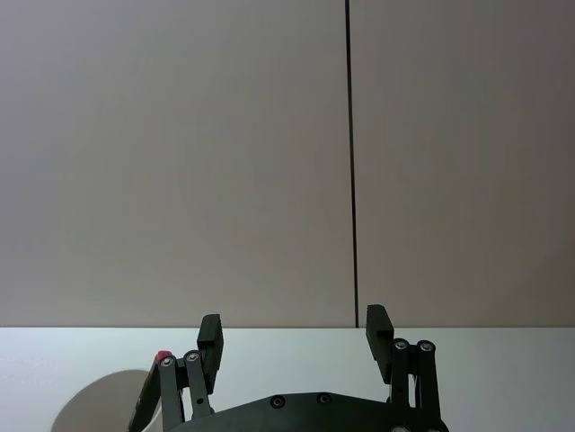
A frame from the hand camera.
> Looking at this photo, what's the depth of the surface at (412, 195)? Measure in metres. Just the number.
0.432
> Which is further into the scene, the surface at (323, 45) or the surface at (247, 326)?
surface at (247, 326)
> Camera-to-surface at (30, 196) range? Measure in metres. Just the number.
0.497
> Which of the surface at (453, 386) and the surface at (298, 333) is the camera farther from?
surface at (298, 333)
